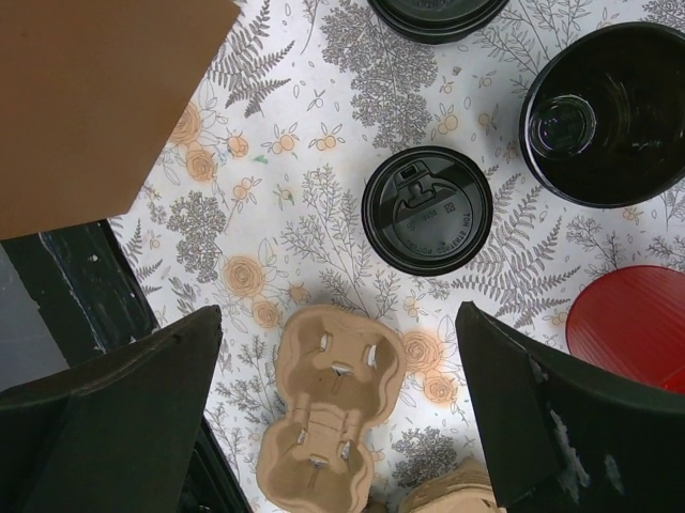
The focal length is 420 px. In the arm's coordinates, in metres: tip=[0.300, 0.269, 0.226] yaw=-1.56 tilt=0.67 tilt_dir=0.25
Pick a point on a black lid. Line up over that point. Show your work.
Black lid: at (426, 202)
Where the gripper would land: (384, 235)
Error right in the picture ≈ 0.030 m
Error up in the picture ≈ 0.026 m
Picture right, in the arm's axes = (cos(yaw), sin(yaw)) = (cos(-1.56), sin(-1.56)) = (0.011, -1.000)
Picture up, in the arm's axes = (-sin(yaw), cos(yaw)) = (1.000, 0.011)
Move = error right * picture right + error up * picture up = 0.030 * (0.011, -1.000) + 0.026 * (1.000, 0.011) = (0.026, -0.030) m
New position = tip + move = (0.300, 0.269) + (0.026, -0.030) = (0.326, 0.239) m
Length of the move = sqrt(0.026^2 + (-0.030)^2) = 0.040 m
Lined up before the move (within 0.02 m)? 0.040 >= 0.02, so no
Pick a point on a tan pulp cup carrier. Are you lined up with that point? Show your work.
Tan pulp cup carrier: at (340, 366)
Where the gripper would land: (384, 235)
Error right in the picture ≈ -0.040 m
Error up in the picture ≈ -0.130 m
Picture right, in the arm's axes = (cos(yaw), sin(yaw)) = (cos(-1.56), sin(-1.56)) = (0.011, -1.000)
Picture up, in the arm's axes = (-sin(yaw), cos(yaw)) = (1.000, 0.011)
Move = error right * picture right + error up * picture up = -0.040 * (0.011, -1.000) + (-0.130) * (1.000, 0.011) = (-0.130, 0.039) m
New position = tip + move = (0.300, 0.269) + (-0.130, 0.039) = (0.170, 0.308) m
Length of the move = sqrt((-0.130)^2 + 0.039^2) = 0.136 m
Lined up (within 0.02 m)? 0.136 >= 0.02, so no
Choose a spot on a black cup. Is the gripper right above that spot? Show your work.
Black cup: at (603, 136)
Where the gripper would land: (384, 235)
Error right in the picture ≈ 0.148 m
Error up in the picture ≈ 0.073 m
Picture right, in the arm's axes = (cos(yaw), sin(yaw)) = (cos(-1.56), sin(-1.56)) = (0.011, -1.000)
Picture up, in the arm's axes = (-sin(yaw), cos(yaw)) = (1.000, 0.011)
Move = error right * picture right + error up * picture up = 0.148 * (0.011, -1.000) + 0.073 * (1.000, 0.011) = (0.075, -0.147) m
New position = tip + move = (0.300, 0.269) + (0.075, -0.147) = (0.375, 0.122) m
Length of the move = sqrt(0.075^2 + (-0.147)^2) = 0.165 m
Lined up (within 0.02 m)? 0.165 >= 0.02, so no
